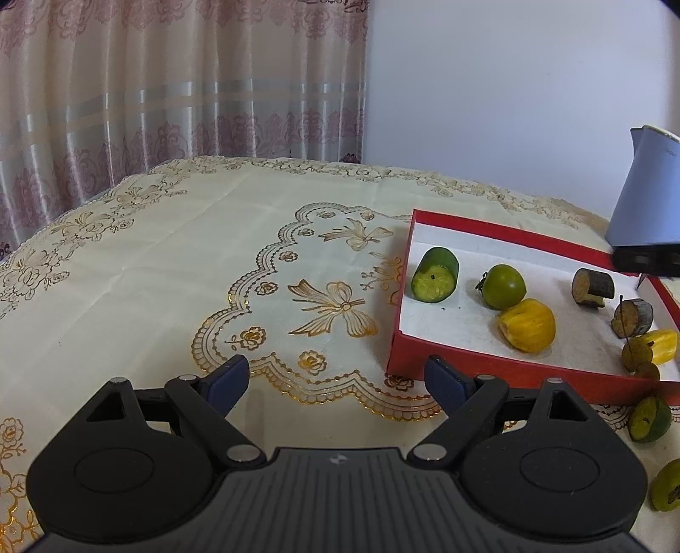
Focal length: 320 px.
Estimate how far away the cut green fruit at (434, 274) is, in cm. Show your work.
Physical size ≈ 3.2 cm
Edge pixels: (417, 267), (456, 285)
Size in the image = √((456 − 417)² + (285 − 267)²) = 43 px
Distance from the camera = focal length × physical size / size in the image = 320 × 3.2 / 43 = 23.8 cm
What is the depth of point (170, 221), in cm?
34.1
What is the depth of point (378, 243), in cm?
31.1
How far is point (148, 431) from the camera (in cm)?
6.1
